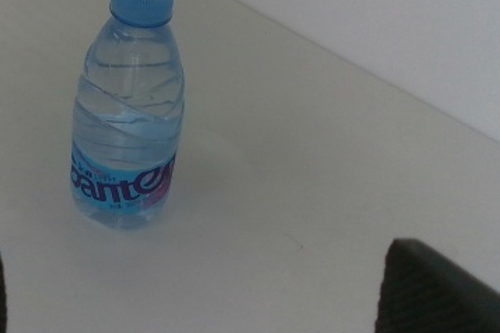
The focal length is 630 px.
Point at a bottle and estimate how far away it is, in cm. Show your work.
Position in the image: (129, 98)
Endpoints: (77, 91), (182, 108)
Size in the image = sqrt((182 - 77)**2 + (108 - 91)**2) = 106 px
True size ~ 5.9 cm
Distance = focal length * true size / size in the image = 630 * 5.9 / 106 = 35.1 cm
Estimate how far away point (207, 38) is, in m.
0.576
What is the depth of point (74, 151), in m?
0.376
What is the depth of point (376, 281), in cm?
39.7
